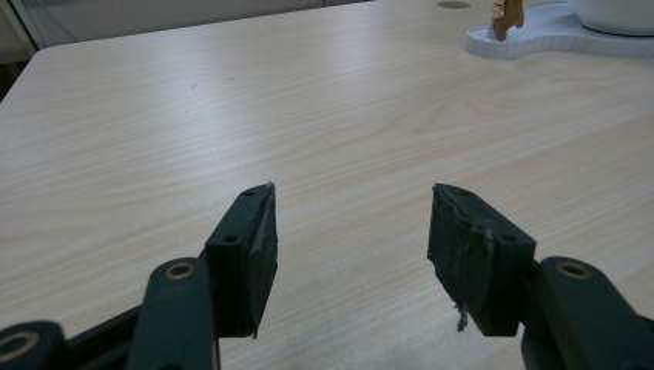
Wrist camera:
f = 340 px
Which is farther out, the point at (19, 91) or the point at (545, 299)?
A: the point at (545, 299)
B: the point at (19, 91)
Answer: B
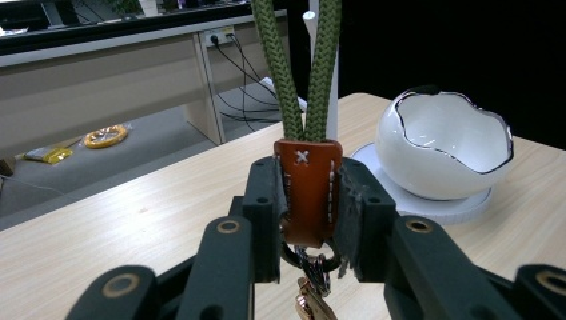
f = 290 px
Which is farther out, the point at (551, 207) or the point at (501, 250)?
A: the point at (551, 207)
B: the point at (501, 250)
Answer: A
